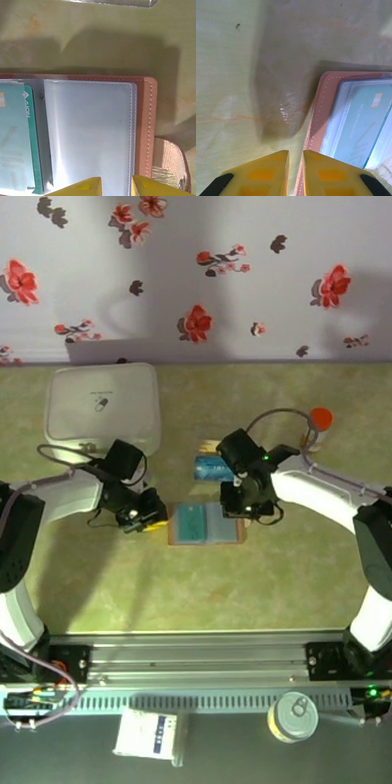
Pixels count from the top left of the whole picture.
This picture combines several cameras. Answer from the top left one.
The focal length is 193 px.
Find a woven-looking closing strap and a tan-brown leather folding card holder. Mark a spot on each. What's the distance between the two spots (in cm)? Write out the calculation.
Woven-looking closing strap: pixel (171, 164), depth ≈ 13.2 cm
Tan-brown leather folding card holder: pixel (147, 125), depth ≈ 12.5 cm
Offset across the image ≈ 3.3 cm
Depth offset = 13.2 - 12.5 = 0.7 cm
Straight-line distance = sqrt(offset across the image^2 + depth offset^2) = sqrt(3.3^2 + 0.7^2) = 3.4 cm
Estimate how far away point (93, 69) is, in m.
0.129
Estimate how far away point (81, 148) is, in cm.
12.8
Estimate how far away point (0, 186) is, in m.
0.156
